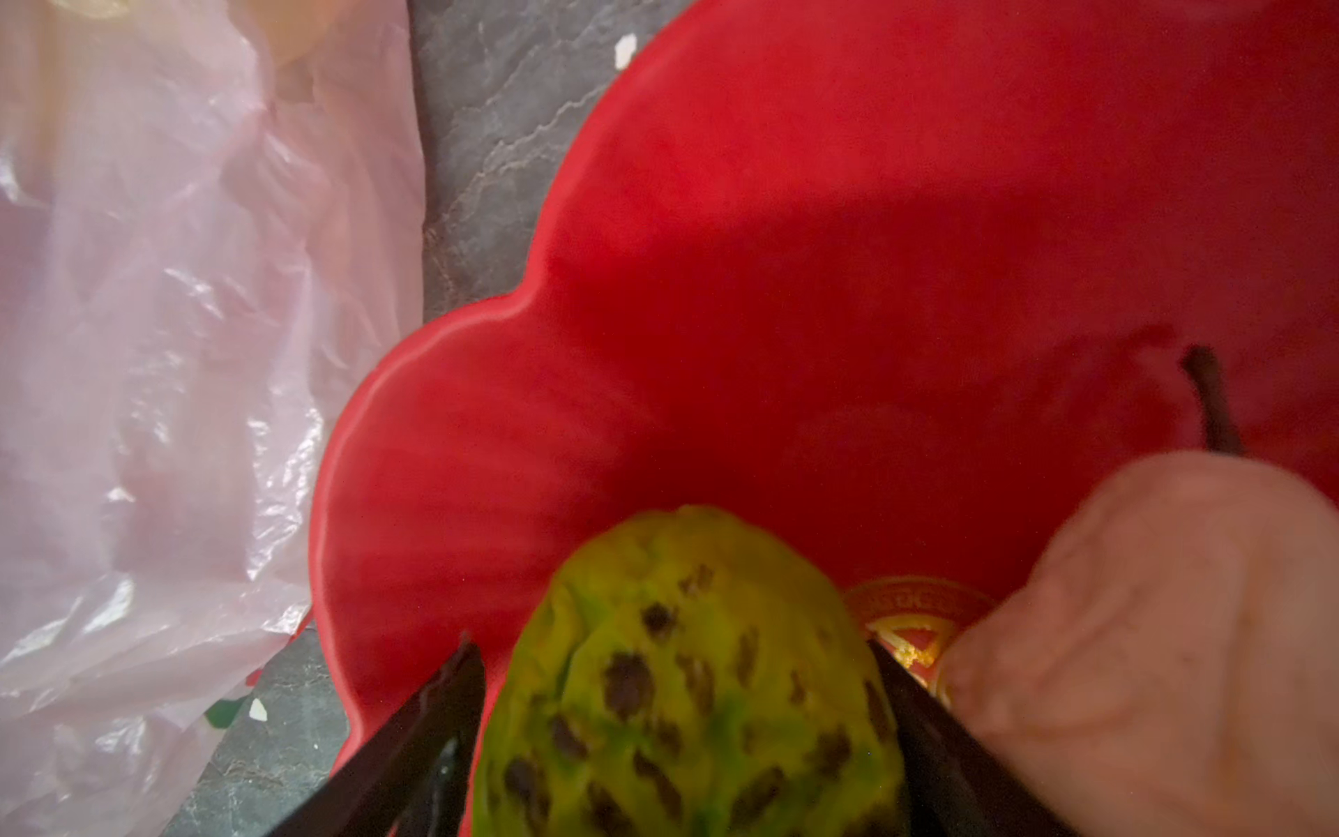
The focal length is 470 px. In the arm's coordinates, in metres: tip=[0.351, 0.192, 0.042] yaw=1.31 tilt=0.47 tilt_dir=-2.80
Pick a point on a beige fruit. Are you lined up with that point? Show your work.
Beige fruit: pixel (1160, 616)
Going straight down, the gripper lands at: (696, 604)
Gap right in the image ≈ 0.076 m
Gap up in the image ≈ 0.025 m, after correcting for the viewing angle (in raw pixels, the point is below the landing spot)
Image right, in the arm's axes = (cos(yaw), sin(yaw)) = (cos(1.31), sin(1.31)) = (0.258, 0.966)
Image up, in the arm's axes = (-sin(yaw), cos(yaw)) = (-0.966, 0.258)
Move = gap right × image right + gap up × image up = 0.076 × (0.258, 0.966) + 0.025 × (-0.966, 0.258) = (-0.005, 0.080) m
Goal = tip + move = (0.351, 0.192) + (-0.005, 0.080) = (0.346, 0.272) m
Length of the move = √((-0.005)² + 0.080²) = 0.080 m
Lined up (within 0.02 m)? 0.080 ≥ 0.02, so no
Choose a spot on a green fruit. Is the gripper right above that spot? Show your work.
Green fruit: pixel (687, 689)
Going straight down, the gripper lands at: (696, 604)
Gap right in the image ≈ 0.011 m
Gap up in the image ≈ 0.018 m, after correcting for the viewing angle (in raw pixels, the point is below the landing spot)
Image right, in the arm's axes = (cos(yaw), sin(yaw)) = (cos(1.31), sin(1.31)) = (0.258, 0.966)
Image up, in the arm's axes = (-sin(yaw), cos(yaw)) = (-0.966, 0.258)
Move = gap right × image right + gap up × image up = 0.011 × (0.258, 0.966) + 0.018 × (-0.966, 0.258) = (-0.015, 0.015) m
Goal = tip + move = (0.351, 0.192) + (-0.015, 0.015) = (0.336, 0.207) m
Length of the move = √((-0.015)² + 0.015²) = 0.021 m
Lined up (within 0.02 m)? 0.021 ≥ 0.02, so no
